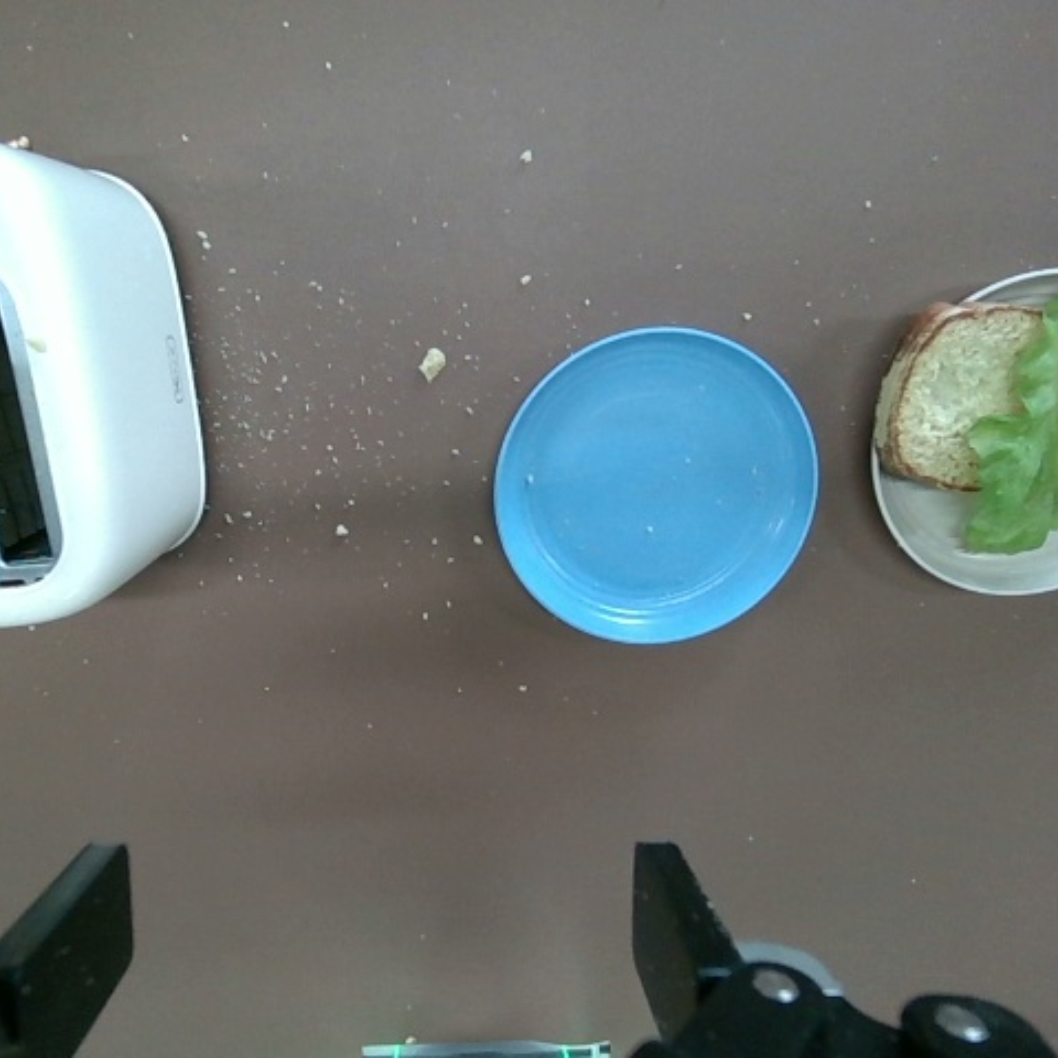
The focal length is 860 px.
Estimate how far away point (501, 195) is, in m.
0.501
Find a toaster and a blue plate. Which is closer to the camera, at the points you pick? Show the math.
Toaster: at (23, 263), depth: about 36.2 cm
Blue plate: at (660, 461), depth: about 53.5 cm
Depths: 36.2 < 53.5
Closer to the camera: toaster
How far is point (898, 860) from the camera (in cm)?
61.3
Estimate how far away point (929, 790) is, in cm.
59.8
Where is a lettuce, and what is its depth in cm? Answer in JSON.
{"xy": [1056, 461], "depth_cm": 48.6}
